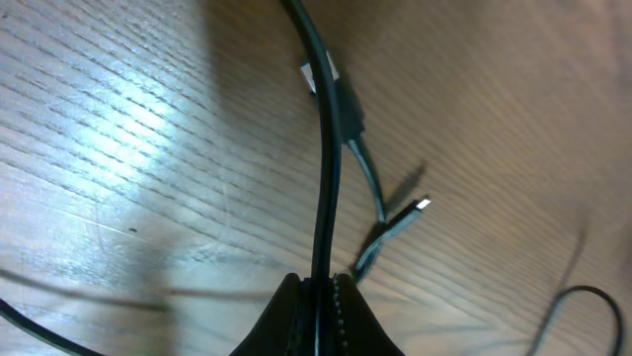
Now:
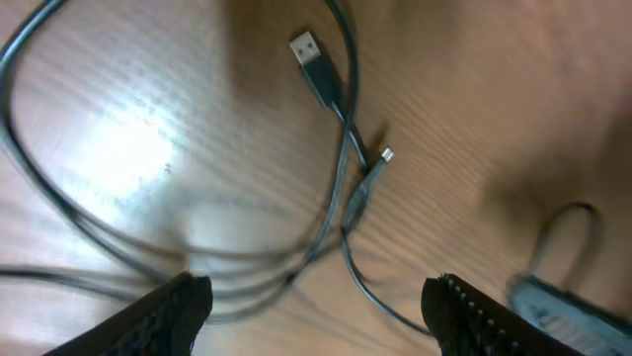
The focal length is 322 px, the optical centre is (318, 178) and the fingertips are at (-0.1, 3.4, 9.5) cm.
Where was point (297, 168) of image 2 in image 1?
[297, 220]
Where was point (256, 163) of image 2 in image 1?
[244, 217]
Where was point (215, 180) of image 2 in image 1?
[194, 237]
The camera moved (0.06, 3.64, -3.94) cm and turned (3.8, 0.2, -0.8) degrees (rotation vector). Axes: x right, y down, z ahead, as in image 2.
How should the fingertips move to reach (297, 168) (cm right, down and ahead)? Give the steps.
Match in image 1: (297, 220)
Lens distortion: small
Corrected for the turn = (297, 220) rotated by (-3.8, -0.2, 0.8) degrees = (295, 242)
Parallax in y = 242 - 168 = 74 px
Pixels from centre = 242 - 178 = 64 px
Depth = (focal length * move down - pixels from centre * move ahead) / parallax = (322 * 3.64 - 64 * (-3.94)) / 74 = (1172.08 - (-252.16)) / 74 = 1424.24 / 74 = 19.2 cm
Right of the camera = (x - centre x) * depth / focal length = (297 - 318) * 19.2 / 322 = -1.3 cm
Down from the camera = (y - centre y) * depth / focal length = (168 - 178) * 19.2 / 322 = -0.6 cm
From the fingertips = (right, down, depth) - fingertips = (-1.3, -0.6, 19.2) - (-0.1, 3.4, 9.5) = (-1.2, -4.0, 9.7) cm
Between the fingers? no
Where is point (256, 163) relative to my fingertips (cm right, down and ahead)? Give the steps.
Match in image 1: (244, 217)
Lens distortion: small
Corrected for the turn = (244, 217) rotated by (-3.8, -0.2, 0.8) degrees = (241, 238)
Parallax in y = 238 - 163 = 75 px
Pixels from centre = 238 - 178 = 60 px
Depth = (focal length * move down - pixels from centre * move ahead) / parallax = (322 * 3.64 - 60 * (-3.94)) / 75 = (1172.08 - (-236.4)) / 75 = 1408.48 / 75 = 18.8 cm
Right of the camera = (x - centre x) * depth / focal length = (256 - 318) * 18.8 / 322 = -3.6 cm
Down from the camera = (y - centre y) * depth / focal length = (163 - 178) * 18.8 / 322 = -0.9 cm
From the fingertips = (right, down, depth) - fingertips = (-3.6, -0.9, 18.8) - (-0.1, 3.4, 9.5) = (-3.5, -4.3, 9.3) cm
Between the fingers? no
